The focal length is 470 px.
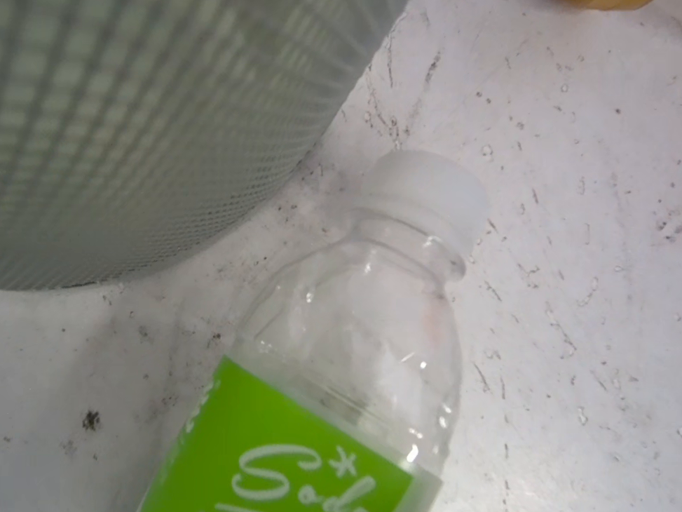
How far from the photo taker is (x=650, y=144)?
19.2cm

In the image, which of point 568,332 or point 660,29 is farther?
point 660,29

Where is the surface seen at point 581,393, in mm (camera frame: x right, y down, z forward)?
(74, 42, 172)

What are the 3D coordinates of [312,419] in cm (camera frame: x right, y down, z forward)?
(-0.6, 3.0, 9.4)

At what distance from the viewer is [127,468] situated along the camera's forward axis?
135 millimetres

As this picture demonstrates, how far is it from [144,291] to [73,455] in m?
0.054

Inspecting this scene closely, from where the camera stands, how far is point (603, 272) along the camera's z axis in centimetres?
18.1

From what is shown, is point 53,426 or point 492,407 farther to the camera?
point 492,407

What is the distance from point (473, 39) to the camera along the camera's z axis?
0.604 ft

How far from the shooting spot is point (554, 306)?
0.574 feet

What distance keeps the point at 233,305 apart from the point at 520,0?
0.464 ft

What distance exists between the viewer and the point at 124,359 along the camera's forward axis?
140 mm

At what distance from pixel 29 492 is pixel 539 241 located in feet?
0.598

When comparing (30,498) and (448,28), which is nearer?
(30,498)

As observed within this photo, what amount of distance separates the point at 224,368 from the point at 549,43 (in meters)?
0.158

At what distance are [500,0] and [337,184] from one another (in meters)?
0.085

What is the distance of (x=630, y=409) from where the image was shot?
175 mm

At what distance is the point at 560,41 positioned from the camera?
19.1cm

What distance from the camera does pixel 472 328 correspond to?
16.8 centimetres

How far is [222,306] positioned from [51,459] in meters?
0.071

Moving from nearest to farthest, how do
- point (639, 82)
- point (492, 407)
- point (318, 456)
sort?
point (318, 456)
point (492, 407)
point (639, 82)

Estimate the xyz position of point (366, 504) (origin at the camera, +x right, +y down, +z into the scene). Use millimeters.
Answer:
(4, 45, 93)

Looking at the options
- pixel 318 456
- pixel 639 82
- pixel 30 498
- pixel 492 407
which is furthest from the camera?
pixel 639 82
